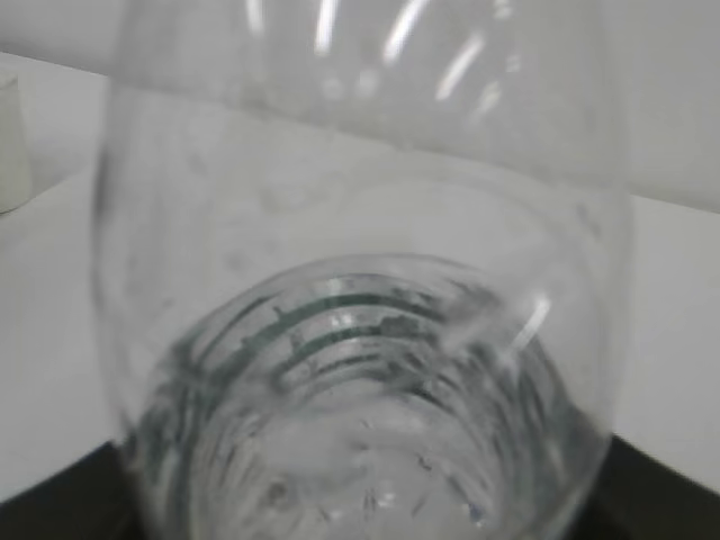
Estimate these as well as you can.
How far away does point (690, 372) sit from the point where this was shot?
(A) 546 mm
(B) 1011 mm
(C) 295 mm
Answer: (C)
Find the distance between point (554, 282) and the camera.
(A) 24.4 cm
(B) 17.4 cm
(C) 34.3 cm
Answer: (C)
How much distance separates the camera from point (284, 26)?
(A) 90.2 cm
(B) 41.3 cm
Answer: (B)
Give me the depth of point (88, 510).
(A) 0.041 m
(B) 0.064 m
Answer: (B)
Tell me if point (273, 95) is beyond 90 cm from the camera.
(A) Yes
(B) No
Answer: (B)
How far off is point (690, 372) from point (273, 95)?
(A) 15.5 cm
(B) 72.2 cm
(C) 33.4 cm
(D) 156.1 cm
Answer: (C)
